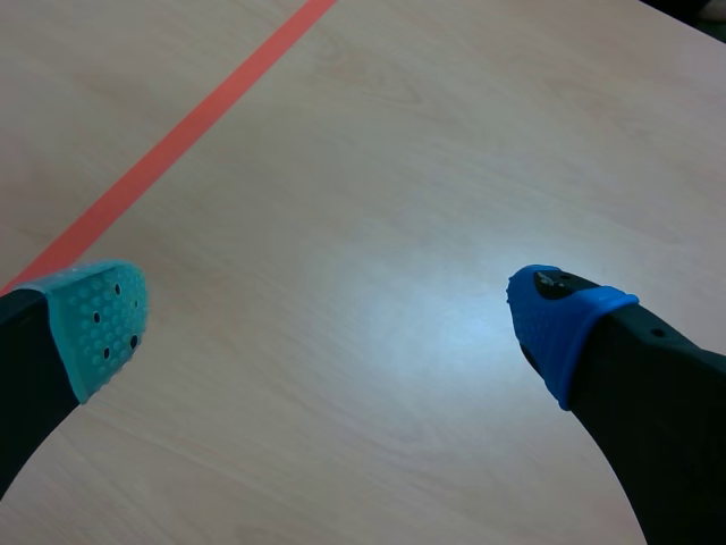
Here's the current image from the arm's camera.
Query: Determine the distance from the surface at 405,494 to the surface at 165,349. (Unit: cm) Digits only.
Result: 16.9
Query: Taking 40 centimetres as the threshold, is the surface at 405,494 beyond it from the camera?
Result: No
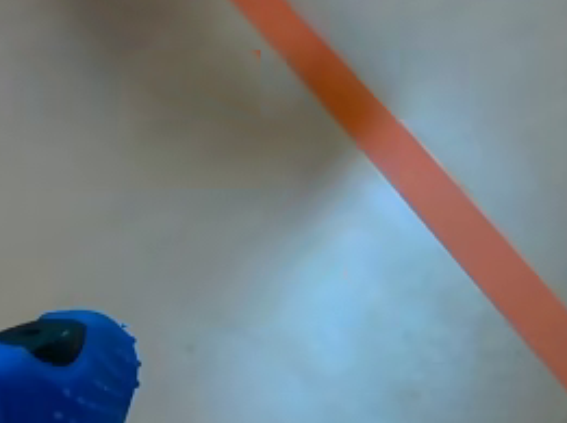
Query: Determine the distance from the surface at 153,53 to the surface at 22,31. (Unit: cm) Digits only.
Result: 5.0
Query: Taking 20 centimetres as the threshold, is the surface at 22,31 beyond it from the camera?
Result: Yes
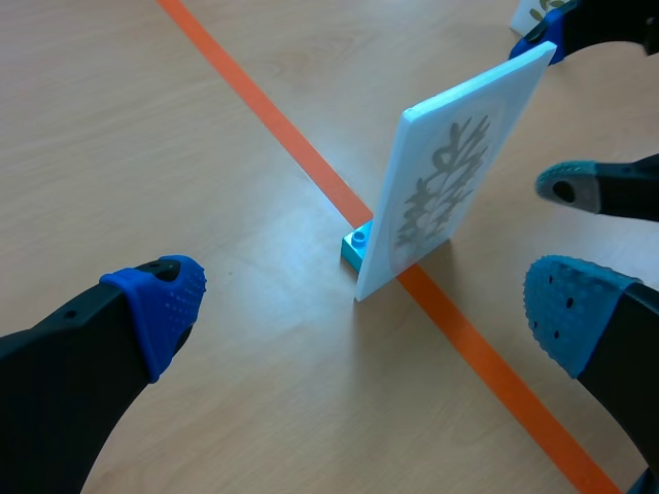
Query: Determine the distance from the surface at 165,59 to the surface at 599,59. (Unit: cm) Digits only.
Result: 40.9
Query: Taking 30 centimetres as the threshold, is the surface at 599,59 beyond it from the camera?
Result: Yes
